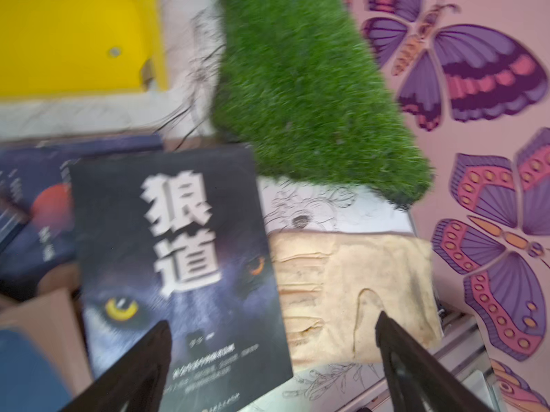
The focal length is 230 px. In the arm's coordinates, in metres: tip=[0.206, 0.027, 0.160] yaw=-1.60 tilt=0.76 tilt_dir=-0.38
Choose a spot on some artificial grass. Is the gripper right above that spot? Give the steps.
Artificial grass: at (305, 100)
Going straight down, the gripper lands at: (235, 295)
Gap right in the picture ~ 0.071 m
Gap up in the picture ~ 0.197 m
Picture right, in the arm's axes = (cos(yaw), sin(yaw)) = (cos(-1.60), sin(-1.60)) = (-0.029, -1.000)
Picture up, in the arm's axes = (-sin(yaw), cos(yaw)) = (1.000, -0.029)
Move = gap right * picture right + gap up * picture up = 0.071 * (-0.029, -1.000) + 0.197 * (1.000, -0.029) = (0.195, -0.077) m
Goal = tip + move = (0.206, 0.027) + (0.195, -0.077) = (0.401, -0.050) m
Length of the move = sqrt(0.195**2 + (-0.077)**2) = 0.210 m
Lined up (within 0.02 m)? 0.210 >= 0.02, so no
